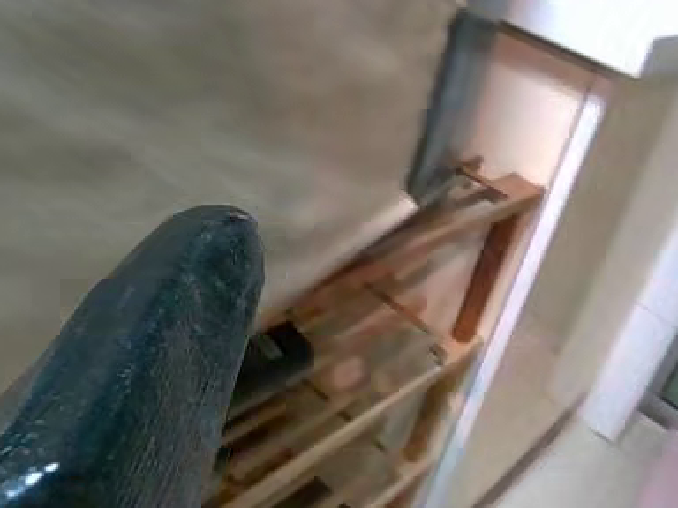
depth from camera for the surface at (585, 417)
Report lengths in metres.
As far as I can tell, the surface at (585, 417) is 1.241 m from the camera.
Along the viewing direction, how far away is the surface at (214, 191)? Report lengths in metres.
In camera coordinates, the surface at (214, 191) has a depth of 0.328 m.
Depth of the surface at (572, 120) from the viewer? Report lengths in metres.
From the viewpoint of this photo, the surface at (572, 120) is 0.592 m away.
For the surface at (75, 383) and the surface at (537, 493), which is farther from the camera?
From the camera's viewpoint, the farther of the surface at (75, 383) and the surface at (537, 493) is the surface at (537, 493).
